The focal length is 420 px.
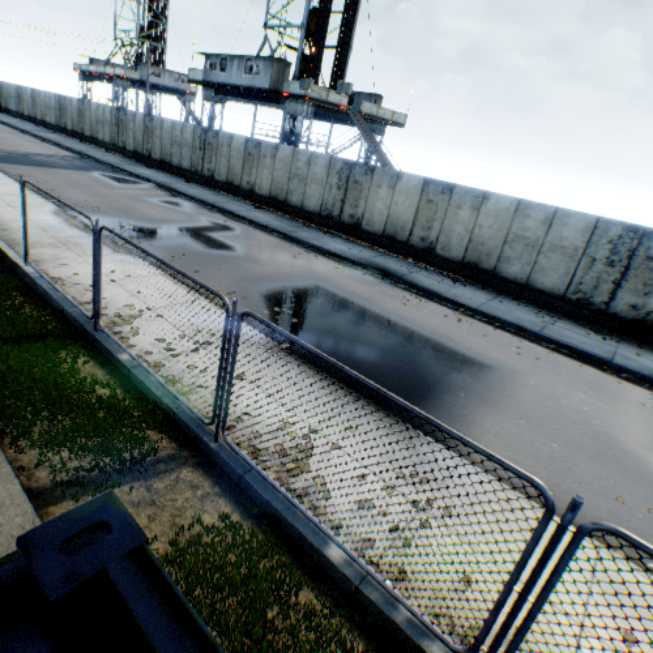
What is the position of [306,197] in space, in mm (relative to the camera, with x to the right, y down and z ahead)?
(-1072, -6573, 20724)

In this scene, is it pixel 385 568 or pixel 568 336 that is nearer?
pixel 385 568

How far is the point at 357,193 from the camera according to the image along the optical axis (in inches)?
746

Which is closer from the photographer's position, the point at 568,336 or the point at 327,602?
the point at 327,602

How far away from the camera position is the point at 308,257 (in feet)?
52.5

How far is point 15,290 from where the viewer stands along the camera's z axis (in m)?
8.71

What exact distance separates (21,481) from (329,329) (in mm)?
7052

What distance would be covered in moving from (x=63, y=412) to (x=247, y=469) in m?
2.87

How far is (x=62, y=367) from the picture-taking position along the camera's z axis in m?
6.90

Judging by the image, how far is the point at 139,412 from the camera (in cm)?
635

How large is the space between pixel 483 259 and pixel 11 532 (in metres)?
16.0

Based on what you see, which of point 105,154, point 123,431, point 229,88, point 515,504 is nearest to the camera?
point 123,431

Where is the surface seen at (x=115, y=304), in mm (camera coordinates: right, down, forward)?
(-4693, -490, 8901)

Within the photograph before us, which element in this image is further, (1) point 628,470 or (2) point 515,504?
(1) point 628,470

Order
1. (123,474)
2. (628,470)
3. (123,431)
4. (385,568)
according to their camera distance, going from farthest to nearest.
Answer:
(628,470) → (123,431) → (123,474) → (385,568)

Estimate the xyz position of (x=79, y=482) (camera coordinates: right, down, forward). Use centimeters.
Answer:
(-300, 187, 499)

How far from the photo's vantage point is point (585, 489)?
289 inches

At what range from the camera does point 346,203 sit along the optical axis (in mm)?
19394

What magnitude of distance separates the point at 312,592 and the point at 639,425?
845cm

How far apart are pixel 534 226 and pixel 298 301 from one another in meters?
9.14

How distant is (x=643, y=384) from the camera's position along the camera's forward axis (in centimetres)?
1171

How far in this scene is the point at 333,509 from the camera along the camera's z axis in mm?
5457

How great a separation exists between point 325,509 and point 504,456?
3784mm
